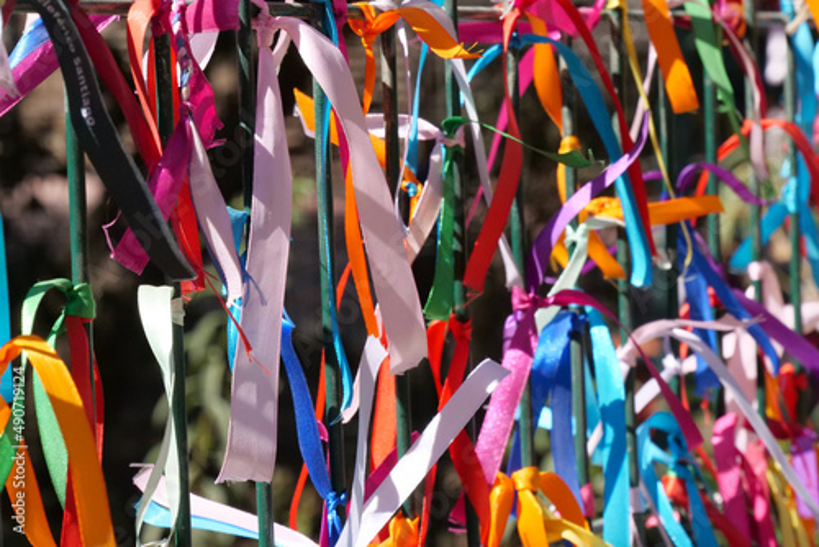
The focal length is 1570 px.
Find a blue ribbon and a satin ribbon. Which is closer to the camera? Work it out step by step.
Blue ribbon: pixel (613, 153), depth ≈ 95.6 cm
Satin ribbon: pixel (253, 279), depth ≈ 79.3 cm
Comparison: 79.3 < 95.6
Closer: satin ribbon
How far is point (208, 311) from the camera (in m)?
1.408
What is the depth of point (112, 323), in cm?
136.7
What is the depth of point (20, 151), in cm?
136.3
